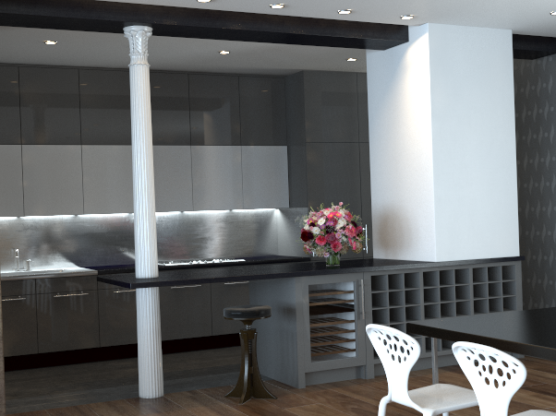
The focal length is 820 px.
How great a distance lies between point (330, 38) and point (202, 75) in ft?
7.66

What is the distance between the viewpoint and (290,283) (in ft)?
21.6

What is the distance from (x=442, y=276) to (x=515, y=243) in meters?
0.75

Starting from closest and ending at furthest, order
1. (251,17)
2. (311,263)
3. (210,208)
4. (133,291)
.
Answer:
(251,17), (311,263), (133,291), (210,208)

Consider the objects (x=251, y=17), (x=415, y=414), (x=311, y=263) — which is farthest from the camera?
(x=311, y=263)

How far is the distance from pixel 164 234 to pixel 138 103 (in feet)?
9.93

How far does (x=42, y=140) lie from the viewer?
824 cm

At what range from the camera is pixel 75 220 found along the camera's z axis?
28.7 ft

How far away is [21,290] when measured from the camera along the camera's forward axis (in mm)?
7706

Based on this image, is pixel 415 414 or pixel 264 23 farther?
pixel 264 23

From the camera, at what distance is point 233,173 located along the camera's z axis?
916 cm

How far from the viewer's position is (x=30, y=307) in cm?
774

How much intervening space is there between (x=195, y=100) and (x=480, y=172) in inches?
130

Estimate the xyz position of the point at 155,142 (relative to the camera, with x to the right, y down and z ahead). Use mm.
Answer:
(-1312, -702, 8766)

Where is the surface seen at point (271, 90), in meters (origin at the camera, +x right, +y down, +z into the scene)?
(-0.07, -1.34, 9.40)

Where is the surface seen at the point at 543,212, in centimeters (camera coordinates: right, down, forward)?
(271, 5, 842)

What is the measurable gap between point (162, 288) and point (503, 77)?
389 centimetres

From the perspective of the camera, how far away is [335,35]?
276 inches

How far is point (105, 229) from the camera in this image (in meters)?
8.88

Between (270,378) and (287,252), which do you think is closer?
(270,378)

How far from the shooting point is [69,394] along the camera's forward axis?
21.6ft

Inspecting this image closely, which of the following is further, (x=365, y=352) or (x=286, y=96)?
(x=286, y=96)

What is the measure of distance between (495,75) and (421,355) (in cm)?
259
